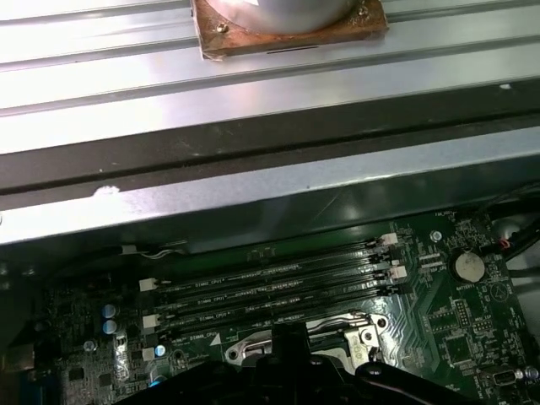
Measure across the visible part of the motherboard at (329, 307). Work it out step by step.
Real size ≈ 30.6 cm
Endpoints: (43, 307), (520, 307)
Size in pixels = 520 - 43 = 477 px
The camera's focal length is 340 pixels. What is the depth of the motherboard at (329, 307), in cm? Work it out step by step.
Depth = focal length · real size / size in pixels = 340 · 30.6 / 477 = 21.8 cm
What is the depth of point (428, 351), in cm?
21.1
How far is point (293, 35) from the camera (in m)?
0.276
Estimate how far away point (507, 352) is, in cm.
21.4
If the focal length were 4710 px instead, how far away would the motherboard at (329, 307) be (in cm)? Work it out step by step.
Depth = focal length · real size / size in pixels = 4710 · 30.6 / 477 = 302.2 cm
